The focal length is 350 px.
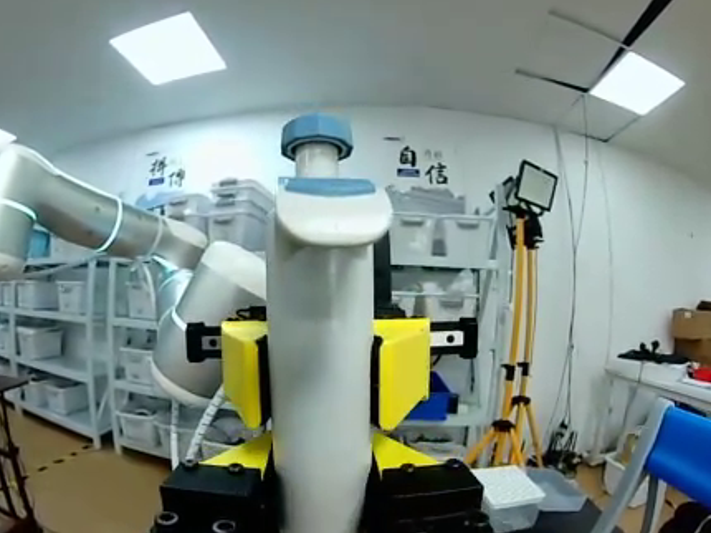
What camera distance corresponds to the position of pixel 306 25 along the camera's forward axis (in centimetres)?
163.8

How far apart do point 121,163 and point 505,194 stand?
3.04 m

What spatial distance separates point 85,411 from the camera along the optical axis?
2.00 m

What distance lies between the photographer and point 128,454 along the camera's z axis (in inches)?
68.43

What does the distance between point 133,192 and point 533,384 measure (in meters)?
3.50

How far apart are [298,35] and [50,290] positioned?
2654mm

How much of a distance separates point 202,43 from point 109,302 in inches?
68.21

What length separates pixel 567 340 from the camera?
86.53 inches

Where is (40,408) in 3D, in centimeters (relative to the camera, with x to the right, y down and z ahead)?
(-257.5, 107.9, 179.7)

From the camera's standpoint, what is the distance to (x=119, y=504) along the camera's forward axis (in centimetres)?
118.1

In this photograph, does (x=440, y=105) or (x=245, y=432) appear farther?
(x=440, y=105)

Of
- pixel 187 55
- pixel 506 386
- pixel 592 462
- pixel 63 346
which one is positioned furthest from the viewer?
pixel 63 346

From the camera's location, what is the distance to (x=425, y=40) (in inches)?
68.16

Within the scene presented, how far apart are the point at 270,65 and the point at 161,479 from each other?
106.59 inches

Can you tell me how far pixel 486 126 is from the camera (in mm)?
2441

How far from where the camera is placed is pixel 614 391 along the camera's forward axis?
2041 millimetres

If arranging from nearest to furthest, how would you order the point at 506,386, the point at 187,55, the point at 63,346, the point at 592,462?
the point at 506,386 → the point at 187,55 → the point at 592,462 → the point at 63,346

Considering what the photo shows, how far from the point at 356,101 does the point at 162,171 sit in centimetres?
164.3

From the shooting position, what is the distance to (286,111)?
2.52 meters

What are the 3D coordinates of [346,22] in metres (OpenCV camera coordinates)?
(-0.016, -1.384, 1.619)

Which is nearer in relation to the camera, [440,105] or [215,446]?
[215,446]

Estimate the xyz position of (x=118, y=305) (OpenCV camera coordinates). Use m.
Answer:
(-1.718, 0.240, 2.105)

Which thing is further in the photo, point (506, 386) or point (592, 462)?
point (592, 462)
